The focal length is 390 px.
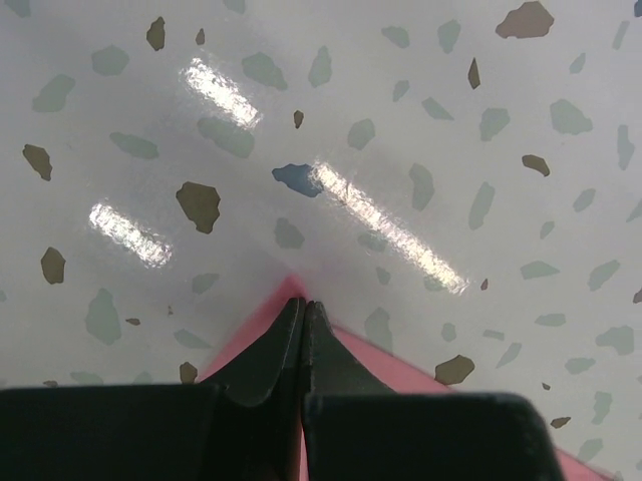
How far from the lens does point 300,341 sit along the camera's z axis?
10.4cm

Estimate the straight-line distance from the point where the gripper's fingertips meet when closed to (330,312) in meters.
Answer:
0.017

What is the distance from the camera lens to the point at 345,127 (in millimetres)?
146

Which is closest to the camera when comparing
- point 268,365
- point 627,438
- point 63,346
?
point 268,365

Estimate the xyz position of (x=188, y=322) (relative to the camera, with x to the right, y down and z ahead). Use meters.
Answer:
(-0.055, 0.031, 0.155)

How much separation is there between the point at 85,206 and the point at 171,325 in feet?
0.178

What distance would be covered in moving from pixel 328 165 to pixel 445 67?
5.7 centimetres

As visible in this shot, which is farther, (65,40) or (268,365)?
(65,40)

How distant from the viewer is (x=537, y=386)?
0.184 meters

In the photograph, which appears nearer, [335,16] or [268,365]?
[268,365]

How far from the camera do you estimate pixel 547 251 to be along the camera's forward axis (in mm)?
169

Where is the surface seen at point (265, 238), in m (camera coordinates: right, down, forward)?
(-0.024, -0.002, 0.151)

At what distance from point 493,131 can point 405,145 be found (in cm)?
3.6

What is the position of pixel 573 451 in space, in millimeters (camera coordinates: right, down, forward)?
(125, 106, 196)

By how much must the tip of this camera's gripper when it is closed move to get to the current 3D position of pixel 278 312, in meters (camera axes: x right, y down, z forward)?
(-0.012, 0.003, 0.011)

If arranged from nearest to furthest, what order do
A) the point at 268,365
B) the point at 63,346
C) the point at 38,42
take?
the point at 268,365 → the point at 38,42 → the point at 63,346

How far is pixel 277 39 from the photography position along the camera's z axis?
136 millimetres

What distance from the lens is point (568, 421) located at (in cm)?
19.2

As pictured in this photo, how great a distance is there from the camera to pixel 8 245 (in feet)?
0.458

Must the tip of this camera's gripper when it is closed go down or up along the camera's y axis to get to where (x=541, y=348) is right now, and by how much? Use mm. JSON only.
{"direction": "down", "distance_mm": 24}

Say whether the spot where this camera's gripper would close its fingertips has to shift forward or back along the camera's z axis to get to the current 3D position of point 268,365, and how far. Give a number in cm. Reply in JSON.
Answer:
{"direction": "back", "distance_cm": 6.4}

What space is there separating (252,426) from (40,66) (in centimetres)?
14.4

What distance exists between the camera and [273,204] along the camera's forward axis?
0.488ft

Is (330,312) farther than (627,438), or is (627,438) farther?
(627,438)

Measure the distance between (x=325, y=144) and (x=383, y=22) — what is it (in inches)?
1.88

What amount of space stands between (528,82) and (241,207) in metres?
0.121

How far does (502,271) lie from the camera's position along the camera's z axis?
0.551ft
